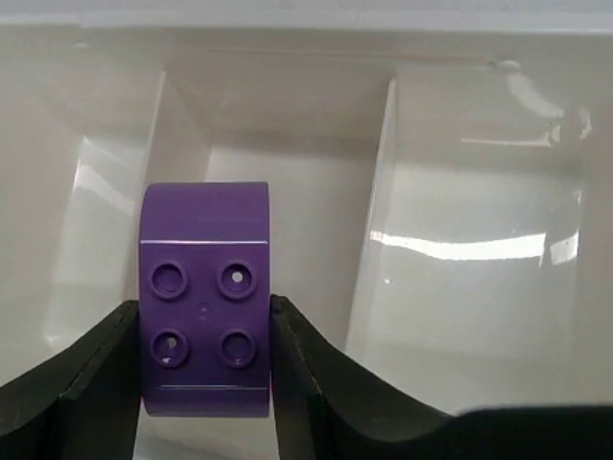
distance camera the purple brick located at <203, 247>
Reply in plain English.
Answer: 13.3 centimetres from the camera.
